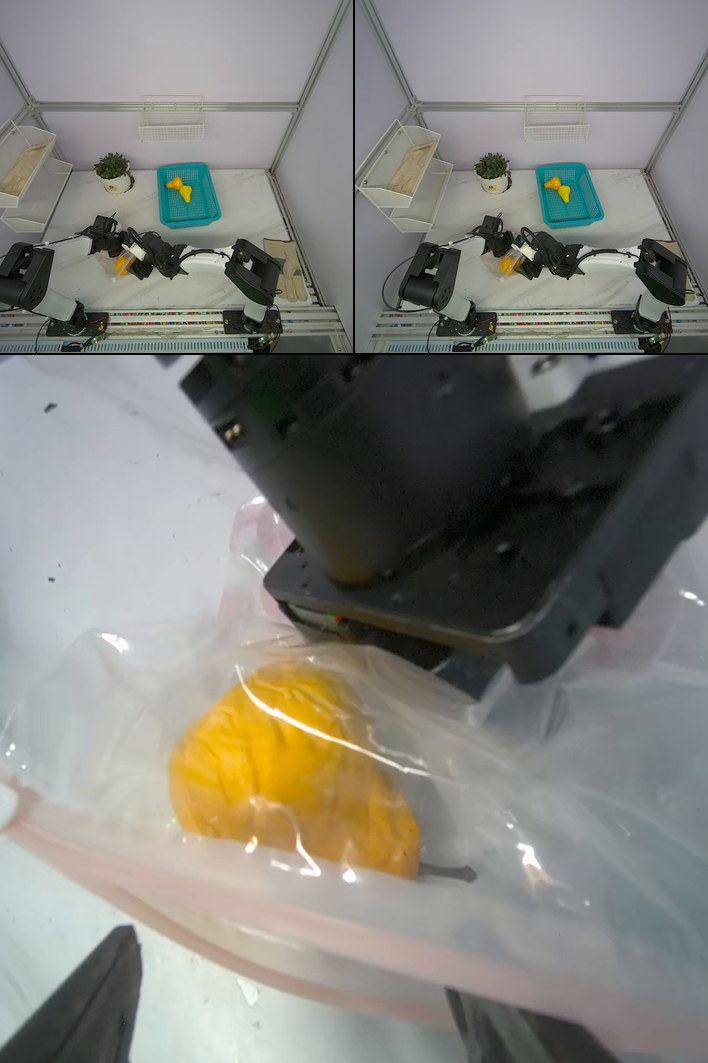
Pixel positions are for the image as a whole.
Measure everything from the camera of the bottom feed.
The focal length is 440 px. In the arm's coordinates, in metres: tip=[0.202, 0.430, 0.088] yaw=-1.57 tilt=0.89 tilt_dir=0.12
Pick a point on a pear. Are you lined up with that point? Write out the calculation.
Pear: pixel (283, 762)
Where the gripper would land if lowered straight down: (325, 936)
Gap right in the picture ≈ -0.005 m
Gap up in the picture ≈ 0.042 m
Picture right, in the arm's axes = (cos(yaw), sin(yaw)) = (cos(-1.57), sin(-1.57)) = (0.001, -1.000)
Picture up, in the arm's axes = (-sin(yaw), cos(yaw)) = (1.000, 0.001)
Move = gap right * picture right + gap up * picture up = -0.005 * (0.001, -1.000) + 0.042 * (1.000, 0.001) = (0.042, 0.005) m
Goal = tip + move = (0.202, 0.430) + (0.042, 0.005) = (0.244, 0.435) m
Length of the move = sqrt(0.042^2 + 0.005^2) = 0.042 m
Lined up (within 0.02 m)? 0.042 >= 0.02, so no
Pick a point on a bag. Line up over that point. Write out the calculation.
Bag: pixel (624, 788)
Where the gripper would land if lowered straight down: (325, 936)
Gap right in the picture ≈ 0.111 m
Gap up in the picture ≈ 0.047 m
Picture right, in the arm's axes = (cos(yaw), sin(yaw)) = (cos(-1.57), sin(-1.57)) = (0.001, -1.000)
Picture up, in the arm's axes = (-sin(yaw), cos(yaw)) = (1.000, 0.001)
Move = gap right * picture right + gap up * picture up = 0.111 * (0.001, -1.000) + 0.047 * (1.000, 0.001) = (0.047, -0.111) m
Goal = tip + move = (0.202, 0.430) + (0.047, -0.111) = (0.249, 0.319) m
Length of the move = sqrt(0.047^2 + (-0.111)^2) = 0.121 m
Lined up to begin with (within 0.02 m)? 0.121 >= 0.02, so no
